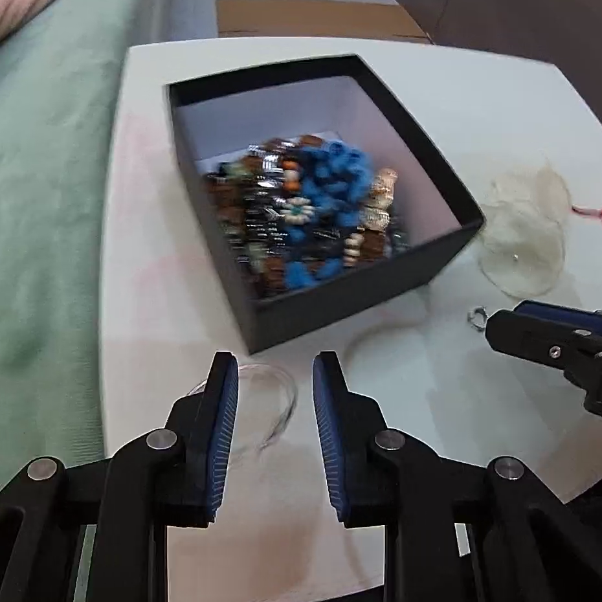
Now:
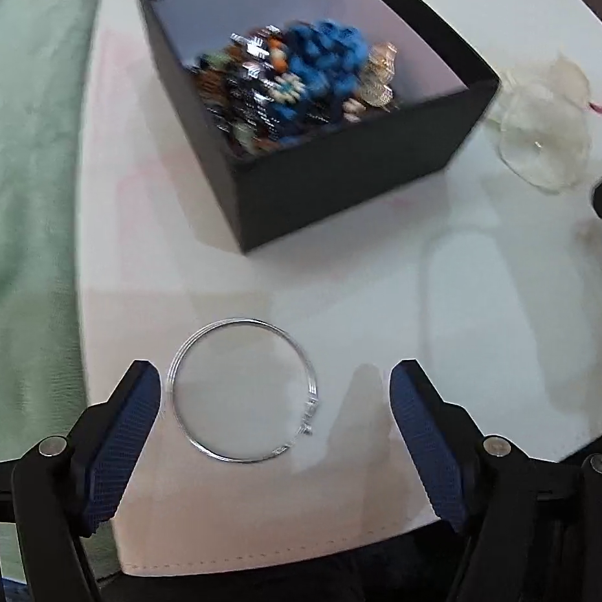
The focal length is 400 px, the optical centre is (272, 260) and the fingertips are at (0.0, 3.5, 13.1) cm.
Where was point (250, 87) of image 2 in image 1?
[264, 204]
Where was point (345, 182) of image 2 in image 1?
[342, 304]
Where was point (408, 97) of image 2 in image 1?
[402, 219]
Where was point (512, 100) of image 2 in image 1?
[497, 216]
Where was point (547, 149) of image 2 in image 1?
[524, 260]
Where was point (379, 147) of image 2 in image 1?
[373, 281]
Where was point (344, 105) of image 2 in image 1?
[347, 238]
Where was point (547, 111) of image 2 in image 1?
[527, 226]
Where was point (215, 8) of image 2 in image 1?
[236, 114]
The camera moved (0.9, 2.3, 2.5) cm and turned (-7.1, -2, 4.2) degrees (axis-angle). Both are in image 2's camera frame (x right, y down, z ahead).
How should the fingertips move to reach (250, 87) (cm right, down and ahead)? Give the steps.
Same point in image 1: (264, 204)
Lens distortion: too large to triangulate
Estimated depth ≈ 15.1 cm
Right of the camera ≈ -0.9 cm
Down from the camera ≈ -7.0 cm
Offset = (right, down, depth) − fingertips = (-0.9, -7.0, 15.1) − (0.0, 3.5, 13.1) = (-0.9, -10.5, 2.0) cm
Between the fingers? no
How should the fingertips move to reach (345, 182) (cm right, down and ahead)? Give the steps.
Same point in image 1: (342, 304)
Lens distortion: small
Without the rotation = (342, 304) rotated by (7.1, 2, -4.2) degrees = (357, 249)
Shift in y = 249 − 182 = 67 px
Pixels from centre = 249 − 260 = -11 px
Depth = (focal length × move down − pixels from centre × move ahead) / shift = (400 × 2.3 − (-11) × 2.5) / 67 = (920 − (-27.5)) / 67 = 947.5 / 67 = 14.1 cm
Right of the camera = (x − centre x) × depth / focal length = (345 − 272) × 14.1 / 400 = 2.6 cm
Down from the camera = (y − centre y) × depth / focal length = (182 − 260) × 14.1 / 400 = -2.7 cm
Offset = (right, down, depth) − fingertips = (2.6, -2.7, 14.1) − (0.0, 3.5, 13.1) = (2.6, -6.2, 1.0) cm
Between the fingers? no
